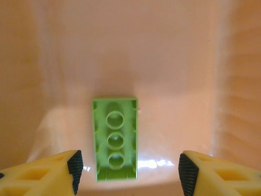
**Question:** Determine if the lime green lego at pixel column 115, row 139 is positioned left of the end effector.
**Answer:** Yep.

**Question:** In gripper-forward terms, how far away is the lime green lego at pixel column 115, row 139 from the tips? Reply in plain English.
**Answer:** Along the tool axis, the lime green lego at pixel column 115, row 139 sits beyond the tool tip by 2.7 cm.

